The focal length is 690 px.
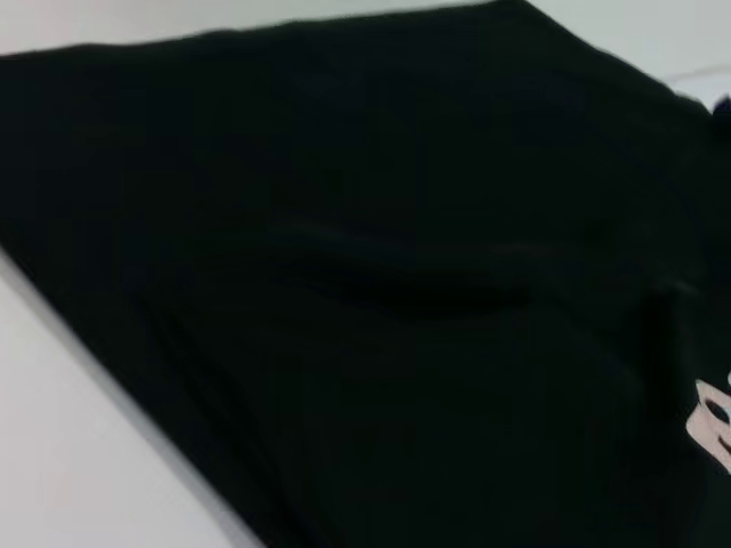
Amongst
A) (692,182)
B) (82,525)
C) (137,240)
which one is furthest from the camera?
(692,182)

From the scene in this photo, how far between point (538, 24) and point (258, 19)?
0.816 ft

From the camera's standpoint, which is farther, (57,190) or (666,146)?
(666,146)

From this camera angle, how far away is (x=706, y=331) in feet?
1.12

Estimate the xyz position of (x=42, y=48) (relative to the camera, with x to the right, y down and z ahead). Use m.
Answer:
(-0.200, -0.146, 0.447)

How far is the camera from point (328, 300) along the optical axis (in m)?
0.32

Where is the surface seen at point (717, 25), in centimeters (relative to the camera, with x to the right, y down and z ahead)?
(36.5, -25.6, 71.2)

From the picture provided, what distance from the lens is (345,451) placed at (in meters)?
0.26

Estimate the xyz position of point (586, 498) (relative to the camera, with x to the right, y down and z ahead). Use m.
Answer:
(0.085, 0.082, 0.260)

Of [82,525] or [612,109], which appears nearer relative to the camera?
[82,525]

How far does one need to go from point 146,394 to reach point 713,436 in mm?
229

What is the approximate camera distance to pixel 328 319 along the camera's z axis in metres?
0.31

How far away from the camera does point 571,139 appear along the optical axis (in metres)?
0.47

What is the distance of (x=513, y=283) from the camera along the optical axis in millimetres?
335

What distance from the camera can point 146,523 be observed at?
229 millimetres

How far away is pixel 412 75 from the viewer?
499 millimetres

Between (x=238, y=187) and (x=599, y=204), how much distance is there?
0.690 feet

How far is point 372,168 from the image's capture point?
404 mm

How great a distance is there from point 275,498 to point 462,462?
7.0 centimetres

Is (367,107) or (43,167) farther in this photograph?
(367,107)

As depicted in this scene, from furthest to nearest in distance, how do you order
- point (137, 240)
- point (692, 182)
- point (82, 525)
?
point (692, 182) → point (137, 240) → point (82, 525)

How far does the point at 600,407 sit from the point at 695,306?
0.10 metres

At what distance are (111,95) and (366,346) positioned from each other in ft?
0.77
